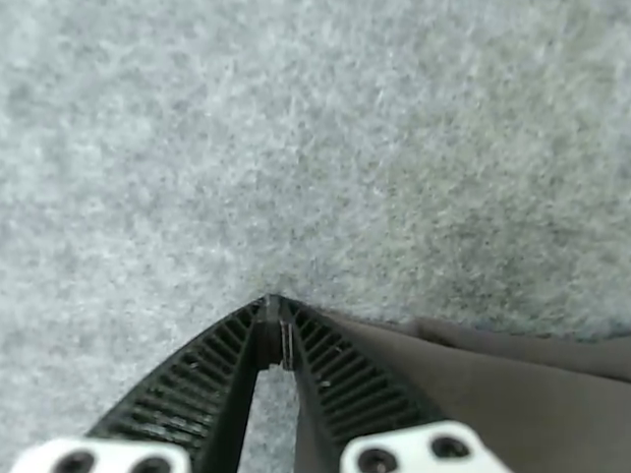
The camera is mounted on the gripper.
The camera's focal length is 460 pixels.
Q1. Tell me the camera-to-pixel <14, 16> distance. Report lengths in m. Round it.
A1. 0.09 meters

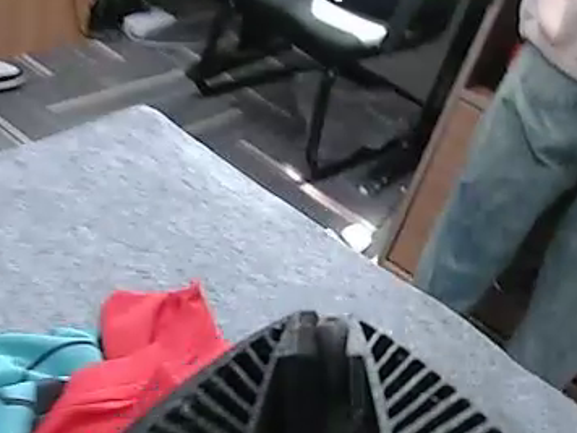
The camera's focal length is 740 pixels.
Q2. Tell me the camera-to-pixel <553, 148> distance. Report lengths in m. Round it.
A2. 0.93 meters

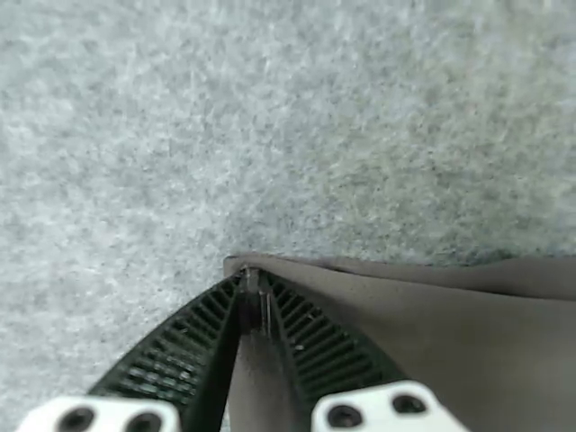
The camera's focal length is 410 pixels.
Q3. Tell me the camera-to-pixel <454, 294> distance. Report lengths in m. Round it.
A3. 0.12 meters

